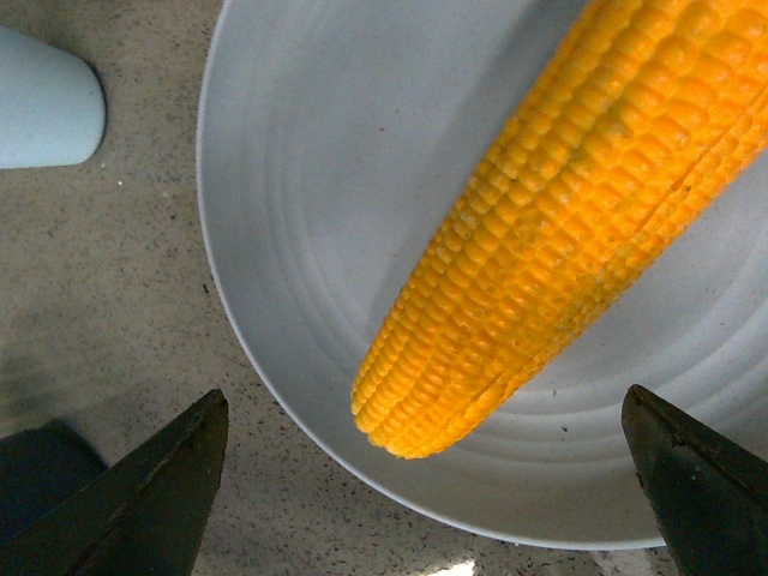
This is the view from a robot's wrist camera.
Which direction in the picture, right or left, would the corn travel if it were pushed directly toward the gripper?
Answer:
Left.
Would shoving the corn rightward bring it closer to the middle of the picture?
Answer:
No.
